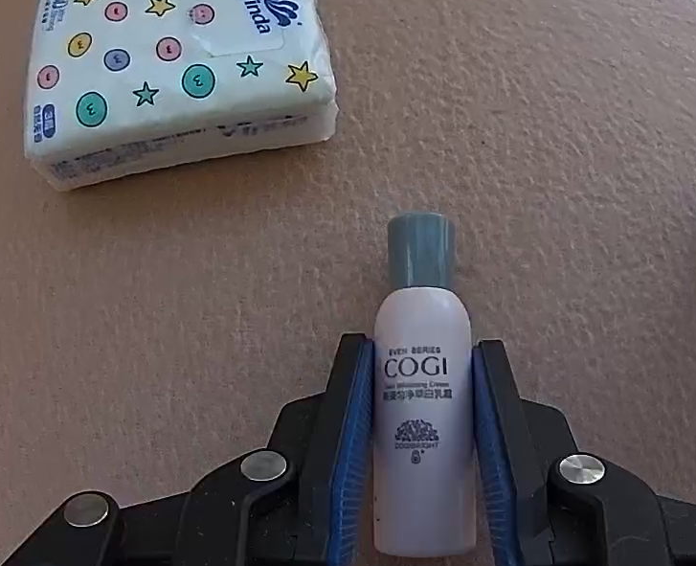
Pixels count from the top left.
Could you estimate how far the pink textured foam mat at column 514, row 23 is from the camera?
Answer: 17 cm.
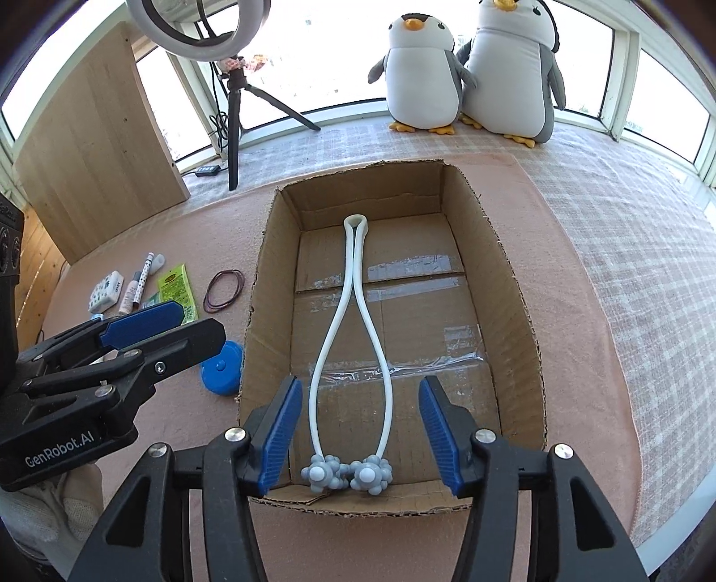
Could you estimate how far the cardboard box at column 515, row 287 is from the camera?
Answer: 15 cm.
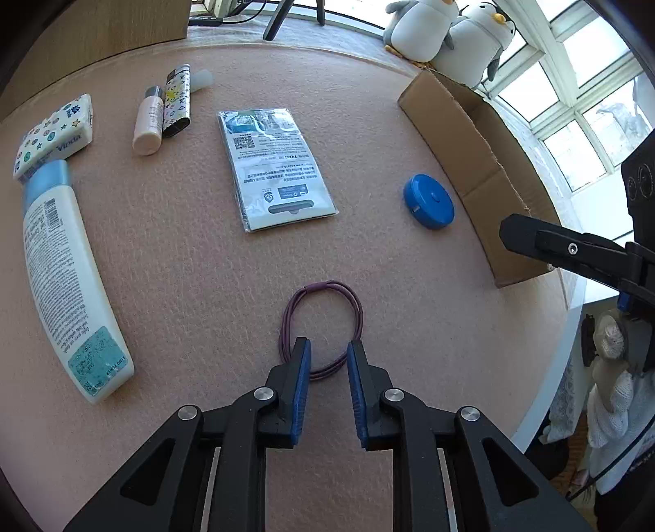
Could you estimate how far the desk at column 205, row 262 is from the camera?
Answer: 12 cm.
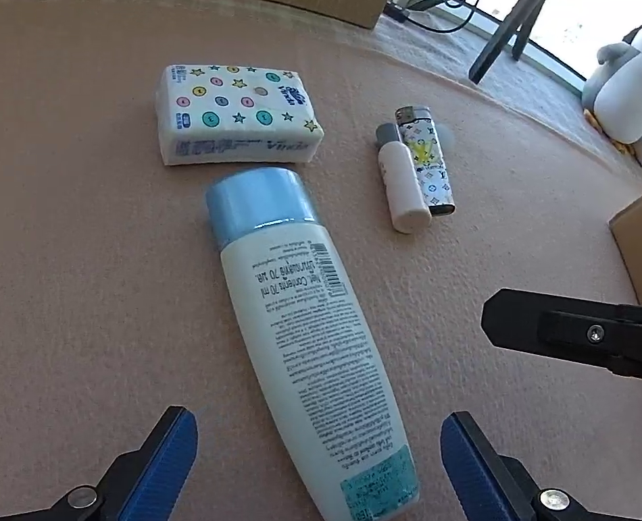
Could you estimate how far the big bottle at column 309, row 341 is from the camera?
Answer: 14 cm.
